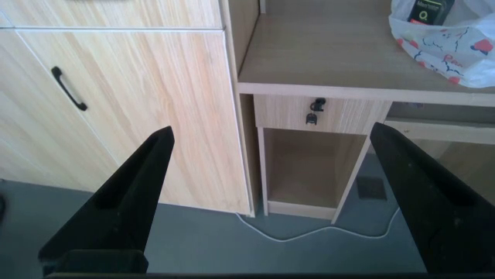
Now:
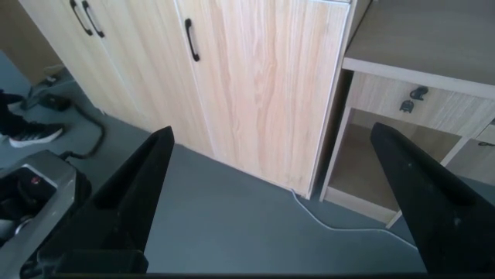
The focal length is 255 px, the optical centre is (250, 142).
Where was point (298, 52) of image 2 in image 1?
[190, 84]
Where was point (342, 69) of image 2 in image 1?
[240, 94]
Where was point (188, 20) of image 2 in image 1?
[55, 68]
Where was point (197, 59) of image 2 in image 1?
[84, 108]
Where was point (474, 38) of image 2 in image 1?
[354, 41]
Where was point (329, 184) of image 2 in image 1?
[269, 199]
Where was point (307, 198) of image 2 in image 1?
[252, 216]
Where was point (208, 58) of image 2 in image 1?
[96, 105]
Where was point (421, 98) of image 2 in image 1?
[321, 109]
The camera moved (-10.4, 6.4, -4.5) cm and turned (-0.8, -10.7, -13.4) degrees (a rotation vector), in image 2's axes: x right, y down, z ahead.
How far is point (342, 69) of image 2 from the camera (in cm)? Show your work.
Match in image 1: (240, 94)
Lens distortion: small
With the camera's turn undone = (240, 94) rotated by (0.8, 10.7, 13.4) degrees = (300, 94)
Parallax in x = 300 − 342 = -42 px
Pixels from centre = 300 − 250 = 50 px
Depth = (focal length × move right − pixels from centre × move ahead) ÷ parallax = (255 × (-10.4) − 50 × (-4.5)) ÷ (-42) = (-2652 − (-225)) ÷ (-42) = -2427 ÷ (-42) = 57.8 cm
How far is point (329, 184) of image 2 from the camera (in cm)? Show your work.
Match in image 1: (269, 199)
Lens distortion: small
With the camera's turn undone = (269, 199) rotated by (0.8, 10.7, 13.4) degrees = (304, 205)
Parallax in x = 304 − 329 = -25 px
Pixels from centre = 304 − 250 = 54 px
Depth = (focal length × move right − pixels from centre × move ahead) ÷ parallax = (255 × (-10.4) − 54 × (-4.5)) ÷ (-25) = (-2652 − (-243)) ÷ (-25) = -2409 ÷ (-25) = 96.4 cm
